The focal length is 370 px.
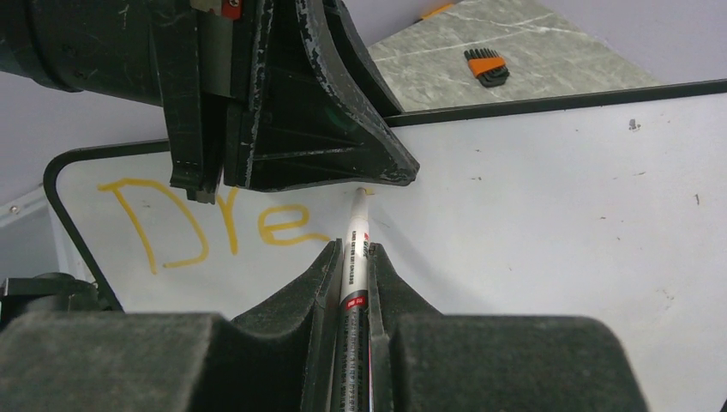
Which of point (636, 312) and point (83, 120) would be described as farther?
point (83, 120)

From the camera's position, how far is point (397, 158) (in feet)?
0.55

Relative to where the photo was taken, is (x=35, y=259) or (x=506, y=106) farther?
(x=35, y=259)

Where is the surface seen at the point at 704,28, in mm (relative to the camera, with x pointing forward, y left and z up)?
(445, -403, 212)

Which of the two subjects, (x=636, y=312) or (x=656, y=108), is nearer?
(x=656, y=108)

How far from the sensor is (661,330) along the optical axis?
0.784 feet

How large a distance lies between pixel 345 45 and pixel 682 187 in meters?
0.18

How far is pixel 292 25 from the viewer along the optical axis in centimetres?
10.6

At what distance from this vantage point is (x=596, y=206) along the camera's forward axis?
0.20 metres

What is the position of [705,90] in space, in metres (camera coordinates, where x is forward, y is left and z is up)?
(0.166, -0.151, 0.051)

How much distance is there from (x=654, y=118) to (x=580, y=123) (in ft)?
0.11

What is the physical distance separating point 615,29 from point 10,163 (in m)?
0.85

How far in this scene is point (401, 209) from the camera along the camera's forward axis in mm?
194

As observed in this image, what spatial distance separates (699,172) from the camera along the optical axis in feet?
0.61

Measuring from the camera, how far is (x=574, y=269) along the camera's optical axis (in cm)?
21.4

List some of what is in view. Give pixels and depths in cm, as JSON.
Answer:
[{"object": "white marker", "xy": [357, 228], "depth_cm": 14.9}]

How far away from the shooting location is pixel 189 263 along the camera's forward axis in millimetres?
207

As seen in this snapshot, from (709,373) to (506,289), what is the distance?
178 millimetres
